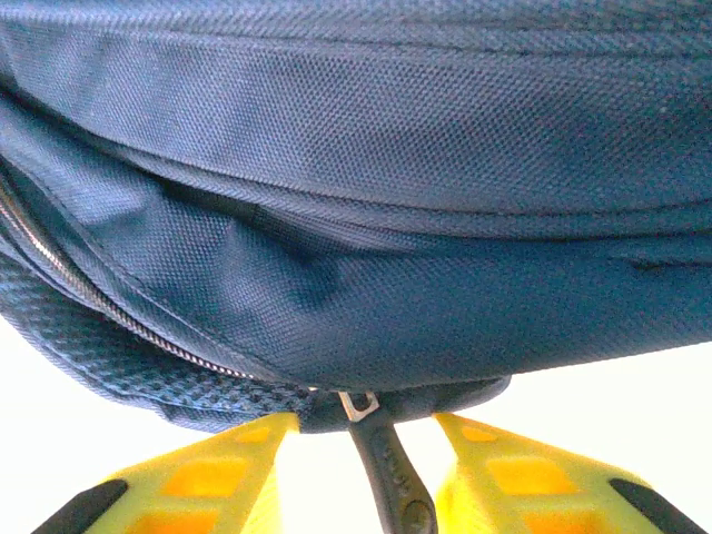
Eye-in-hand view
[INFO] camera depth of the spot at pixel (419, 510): 83 millimeters.
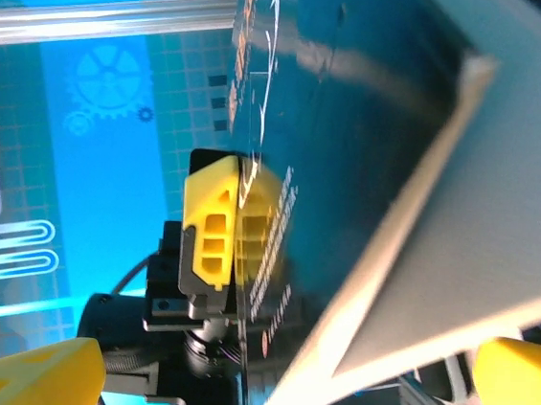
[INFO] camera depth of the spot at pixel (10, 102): 694 millimeters.
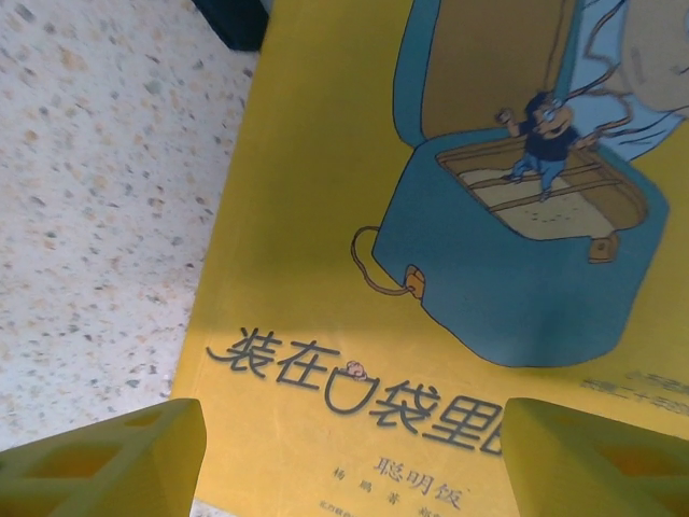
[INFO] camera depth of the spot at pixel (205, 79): 112 millimeters.
